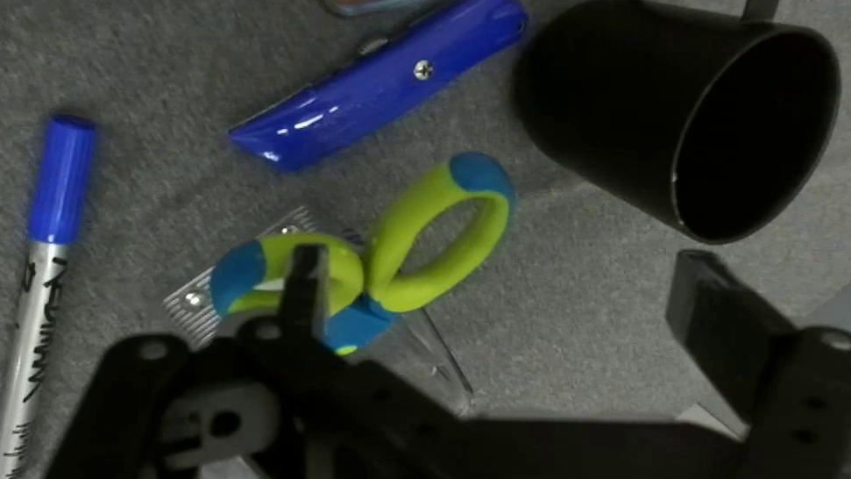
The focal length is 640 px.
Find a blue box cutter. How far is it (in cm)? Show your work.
Pixel: (386, 90)
Endpoints: (258, 156), (520, 3)
Span in the image = √((520 − 258)² + (156 − 3)²) = 303 px
Actual span ≈ 13.1 cm
Distance = focal length × actual span ÷ span in the image = 640 × 13.1 ÷ 303 = 27.7 cm
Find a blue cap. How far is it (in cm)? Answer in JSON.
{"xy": [63, 182], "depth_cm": 22.7}
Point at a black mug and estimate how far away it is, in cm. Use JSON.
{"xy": [614, 85], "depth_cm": 25.0}
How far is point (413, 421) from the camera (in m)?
0.086
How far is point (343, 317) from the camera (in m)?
0.210
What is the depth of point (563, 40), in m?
0.284
